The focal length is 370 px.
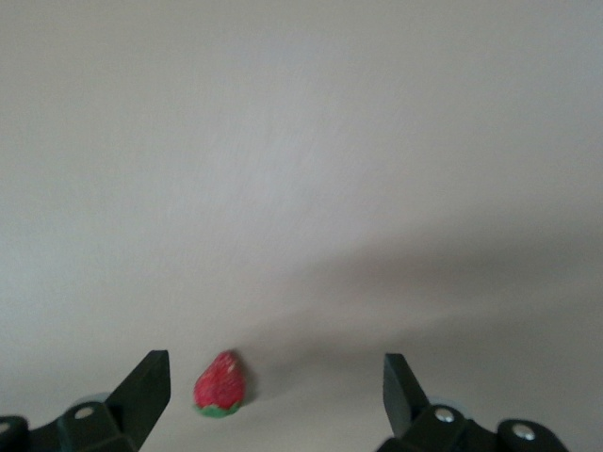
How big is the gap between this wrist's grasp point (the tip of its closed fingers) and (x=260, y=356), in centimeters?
7.7

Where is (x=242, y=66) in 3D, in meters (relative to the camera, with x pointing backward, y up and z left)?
(-0.228, 0.101, 0.038)

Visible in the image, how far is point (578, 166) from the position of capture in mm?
200

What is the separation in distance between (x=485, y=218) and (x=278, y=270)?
12.7 centimetres

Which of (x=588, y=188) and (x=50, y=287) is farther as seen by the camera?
(x=50, y=287)

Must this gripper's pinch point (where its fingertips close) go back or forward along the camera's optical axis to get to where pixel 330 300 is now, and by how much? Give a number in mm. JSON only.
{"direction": "forward", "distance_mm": 62}

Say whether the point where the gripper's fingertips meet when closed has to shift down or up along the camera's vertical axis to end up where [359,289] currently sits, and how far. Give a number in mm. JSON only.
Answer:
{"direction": "up", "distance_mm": 22}

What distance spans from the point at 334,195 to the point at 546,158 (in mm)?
121

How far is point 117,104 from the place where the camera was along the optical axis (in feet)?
0.80

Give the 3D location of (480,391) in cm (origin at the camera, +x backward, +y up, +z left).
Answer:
(-21.4, -9.7, -10.4)

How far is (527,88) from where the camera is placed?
0.664 ft

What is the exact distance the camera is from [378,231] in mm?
219

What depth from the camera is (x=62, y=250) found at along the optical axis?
0.836 feet

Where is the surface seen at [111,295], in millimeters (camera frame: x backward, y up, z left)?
(-250, -47, 133)

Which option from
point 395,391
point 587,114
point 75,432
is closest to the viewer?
point 75,432

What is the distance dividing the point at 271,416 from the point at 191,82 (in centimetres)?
22.2

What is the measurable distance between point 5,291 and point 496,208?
339mm

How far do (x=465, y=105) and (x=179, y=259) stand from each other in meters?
0.20

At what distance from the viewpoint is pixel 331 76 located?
0.22 metres

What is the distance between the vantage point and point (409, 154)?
21.4cm

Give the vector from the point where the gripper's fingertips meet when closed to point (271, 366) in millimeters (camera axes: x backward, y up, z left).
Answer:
(-70, -30, 10)

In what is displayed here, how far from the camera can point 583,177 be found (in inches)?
7.87

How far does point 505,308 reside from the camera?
210 millimetres

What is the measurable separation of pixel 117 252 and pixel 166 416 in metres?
0.12

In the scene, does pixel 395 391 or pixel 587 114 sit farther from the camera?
pixel 587 114

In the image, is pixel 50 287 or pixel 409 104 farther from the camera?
pixel 50 287

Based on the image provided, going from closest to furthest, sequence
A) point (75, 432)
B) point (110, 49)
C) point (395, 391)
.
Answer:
point (75, 432) → point (395, 391) → point (110, 49)
